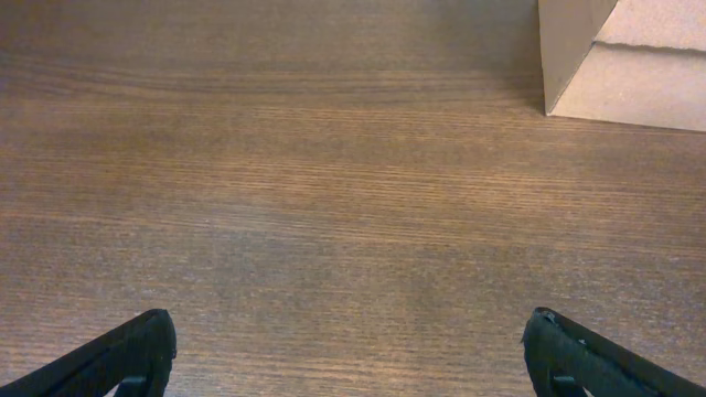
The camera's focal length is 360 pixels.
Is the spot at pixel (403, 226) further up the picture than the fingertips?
yes

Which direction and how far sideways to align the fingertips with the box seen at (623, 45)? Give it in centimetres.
13.7 centimetres to the right

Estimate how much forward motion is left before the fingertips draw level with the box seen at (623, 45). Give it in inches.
4.9 inches

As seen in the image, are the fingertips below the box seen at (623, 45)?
yes

